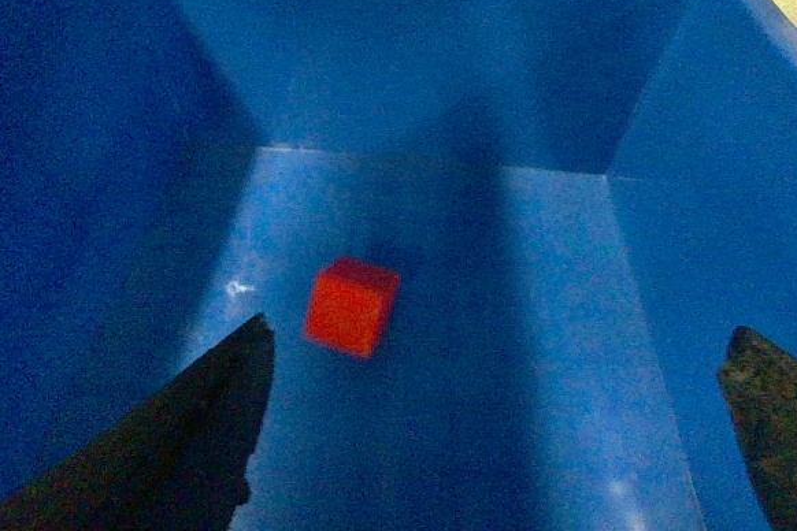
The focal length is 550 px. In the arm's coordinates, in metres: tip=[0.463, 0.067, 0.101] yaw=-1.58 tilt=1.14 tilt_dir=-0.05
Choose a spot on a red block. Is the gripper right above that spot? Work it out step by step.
Red block: at (353, 292)
Going straight down, the gripper lands at: (430, 494)
Error right in the picture ≈ -0.044 m
Error up in the picture ≈ 0.082 m
Picture right, in the arm's axes = (cos(yaw), sin(yaw)) = (cos(-1.58), sin(-1.58)) = (-0.009, -1.000)
Picture up, in the arm's axes = (-sin(yaw), cos(yaw)) = (1.000, -0.009)
Move = error right × picture right + error up × picture up = -0.044 × (-0.009, -1.000) + 0.082 × (1.000, -0.009) = (0.082, 0.043) m
Goal = tip + move = (0.463, 0.067) + (0.082, 0.043) = (0.545, 0.110) m
Distance to move = √(0.082² + 0.043²) = 0.093 m
Lined up (within 0.02 m)? 0.093 ≥ 0.02, so no
